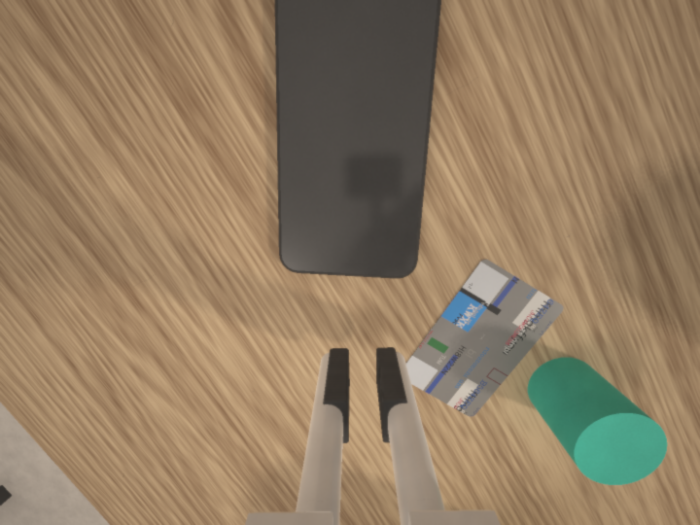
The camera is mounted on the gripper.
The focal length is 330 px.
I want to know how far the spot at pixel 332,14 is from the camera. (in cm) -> I'd estimate 14.6 cm.
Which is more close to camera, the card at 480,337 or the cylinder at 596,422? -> the cylinder
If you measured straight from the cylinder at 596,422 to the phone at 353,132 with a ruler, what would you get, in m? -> Approximately 0.172 m.
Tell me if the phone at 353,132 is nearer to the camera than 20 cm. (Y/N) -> Y
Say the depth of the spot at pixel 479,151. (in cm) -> The spot at pixel 479,151 sits about 16.3 cm away.
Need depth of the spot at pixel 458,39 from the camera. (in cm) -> Maybe 15.2 cm.
